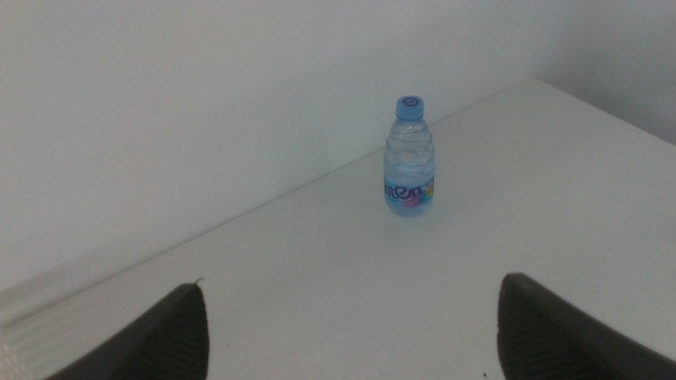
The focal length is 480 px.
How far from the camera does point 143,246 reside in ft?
2.007

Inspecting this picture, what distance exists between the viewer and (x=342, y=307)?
1.791ft

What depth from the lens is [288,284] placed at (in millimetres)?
578

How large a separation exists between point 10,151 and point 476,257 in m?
0.511

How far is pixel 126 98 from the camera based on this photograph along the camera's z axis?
19.50 inches

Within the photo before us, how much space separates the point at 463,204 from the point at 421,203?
0.224 ft

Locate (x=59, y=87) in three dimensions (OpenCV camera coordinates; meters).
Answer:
(-0.268, -0.100, 0.454)

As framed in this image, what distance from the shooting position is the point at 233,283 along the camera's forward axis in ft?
1.930

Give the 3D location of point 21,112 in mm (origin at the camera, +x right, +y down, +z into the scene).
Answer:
(-300, -75, 448)

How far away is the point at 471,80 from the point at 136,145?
0.525 m

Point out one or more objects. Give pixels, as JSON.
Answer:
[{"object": "upright water bottle", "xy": [409, 158]}]

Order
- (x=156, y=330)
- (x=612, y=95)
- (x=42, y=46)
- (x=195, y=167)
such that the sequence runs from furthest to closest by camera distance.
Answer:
(x=612, y=95) → (x=195, y=167) → (x=42, y=46) → (x=156, y=330)

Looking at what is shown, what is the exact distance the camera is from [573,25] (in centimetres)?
85.7

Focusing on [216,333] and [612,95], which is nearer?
[216,333]

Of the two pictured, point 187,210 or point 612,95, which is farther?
point 612,95

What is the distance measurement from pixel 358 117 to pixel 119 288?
389 millimetres

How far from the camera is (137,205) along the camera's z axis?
57.4 centimetres

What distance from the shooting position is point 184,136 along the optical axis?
0.557m
